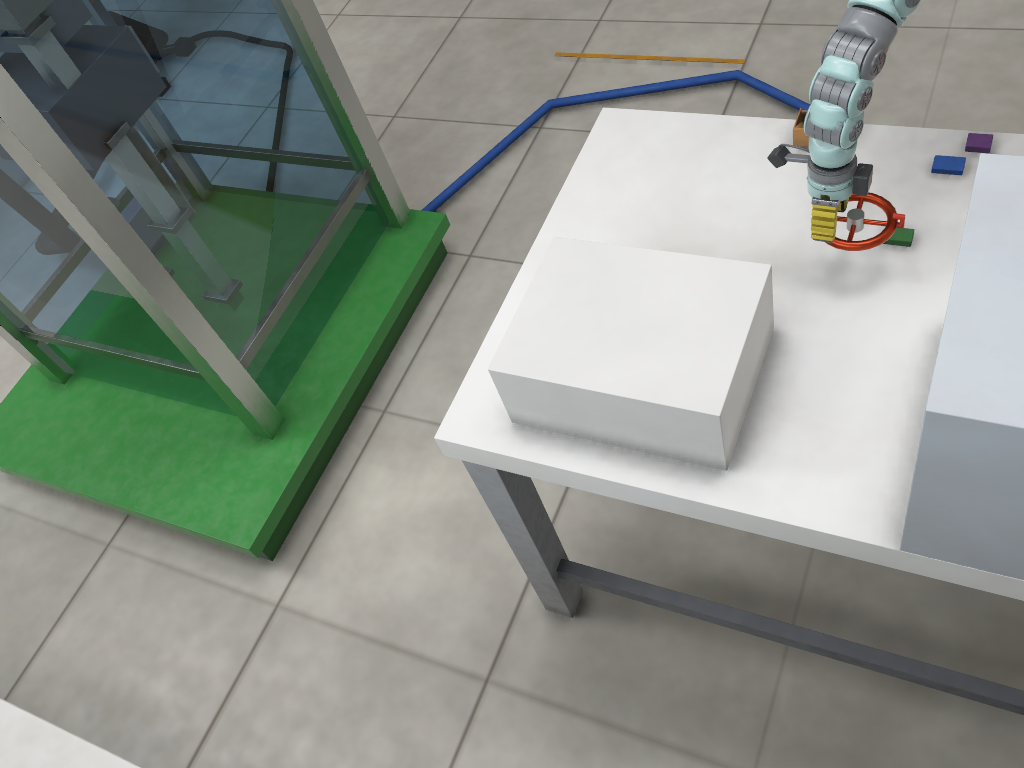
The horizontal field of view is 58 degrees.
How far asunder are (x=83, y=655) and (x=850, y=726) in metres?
1.861

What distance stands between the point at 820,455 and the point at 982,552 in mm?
258

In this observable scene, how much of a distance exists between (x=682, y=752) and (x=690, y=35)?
242.8cm

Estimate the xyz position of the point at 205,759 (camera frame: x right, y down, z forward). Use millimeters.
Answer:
(-708, 868, 2141)

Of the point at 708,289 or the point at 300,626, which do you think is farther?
the point at 300,626

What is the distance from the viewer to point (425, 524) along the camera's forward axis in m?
2.363

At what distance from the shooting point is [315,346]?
261.9 cm

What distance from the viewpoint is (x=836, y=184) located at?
53.75 inches

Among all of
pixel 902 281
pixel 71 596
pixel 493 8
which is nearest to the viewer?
pixel 902 281

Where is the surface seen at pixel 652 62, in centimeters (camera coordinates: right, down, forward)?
(49.0, -112.2, 323.1)

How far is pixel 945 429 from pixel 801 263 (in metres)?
0.630

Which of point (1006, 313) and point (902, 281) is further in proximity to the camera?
point (902, 281)

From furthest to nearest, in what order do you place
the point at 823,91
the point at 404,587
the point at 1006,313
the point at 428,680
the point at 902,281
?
the point at 404,587, the point at 428,680, the point at 902,281, the point at 823,91, the point at 1006,313

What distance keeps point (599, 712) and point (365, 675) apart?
1.839 ft

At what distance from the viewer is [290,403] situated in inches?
99.07

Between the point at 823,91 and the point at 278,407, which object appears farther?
the point at 278,407

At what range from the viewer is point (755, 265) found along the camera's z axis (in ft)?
4.575

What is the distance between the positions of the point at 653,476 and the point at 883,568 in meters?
0.888

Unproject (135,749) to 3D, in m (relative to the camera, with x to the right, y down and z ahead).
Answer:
(-0.894, 0.868, 2.199)

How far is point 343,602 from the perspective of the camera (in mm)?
2291

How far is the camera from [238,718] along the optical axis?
7.152 ft

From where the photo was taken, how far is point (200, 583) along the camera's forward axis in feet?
7.971

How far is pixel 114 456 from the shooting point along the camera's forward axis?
2.565 meters
